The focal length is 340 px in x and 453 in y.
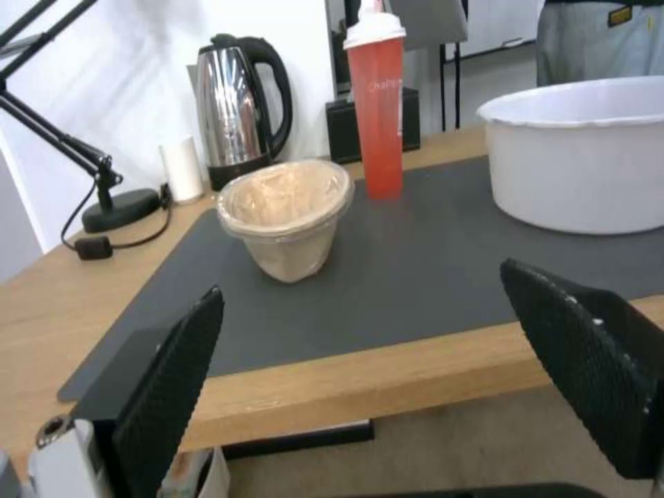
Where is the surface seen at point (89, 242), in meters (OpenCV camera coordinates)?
(-0.385, -0.017, 0.530)

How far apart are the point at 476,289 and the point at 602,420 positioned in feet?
0.76

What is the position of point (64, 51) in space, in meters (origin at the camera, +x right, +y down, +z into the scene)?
(-0.635, -0.367, 0.790)

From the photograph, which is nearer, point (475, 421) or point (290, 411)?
point (290, 411)

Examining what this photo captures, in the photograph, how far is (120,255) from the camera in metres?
0.53

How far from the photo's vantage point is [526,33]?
249.5 cm

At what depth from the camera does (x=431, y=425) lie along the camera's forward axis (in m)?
1.19

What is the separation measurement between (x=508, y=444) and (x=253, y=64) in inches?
45.05

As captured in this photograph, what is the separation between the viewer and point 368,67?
1.505ft

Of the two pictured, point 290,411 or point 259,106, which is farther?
point 259,106

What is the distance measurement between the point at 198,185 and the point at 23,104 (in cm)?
32.3

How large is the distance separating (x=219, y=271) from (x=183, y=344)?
1.132 ft

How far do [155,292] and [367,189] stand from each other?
324mm

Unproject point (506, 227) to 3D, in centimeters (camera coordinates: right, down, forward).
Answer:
(20.2, -2.5, 38.7)

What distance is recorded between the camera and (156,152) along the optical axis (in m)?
0.87

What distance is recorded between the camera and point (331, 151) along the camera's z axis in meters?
0.74

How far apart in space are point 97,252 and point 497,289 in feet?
1.88

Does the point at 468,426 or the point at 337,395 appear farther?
the point at 468,426

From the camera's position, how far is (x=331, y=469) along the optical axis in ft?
3.61

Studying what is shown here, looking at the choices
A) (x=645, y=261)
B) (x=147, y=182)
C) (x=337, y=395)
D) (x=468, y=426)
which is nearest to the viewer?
(x=337, y=395)

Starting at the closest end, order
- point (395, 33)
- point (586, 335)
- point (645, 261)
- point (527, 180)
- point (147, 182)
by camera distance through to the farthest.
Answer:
point (586, 335)
point (645, 261)
point (527, 180)
point (395, 33)
point (147, 182)

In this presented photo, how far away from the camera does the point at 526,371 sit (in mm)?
235

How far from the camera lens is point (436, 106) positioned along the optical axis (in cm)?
280.5
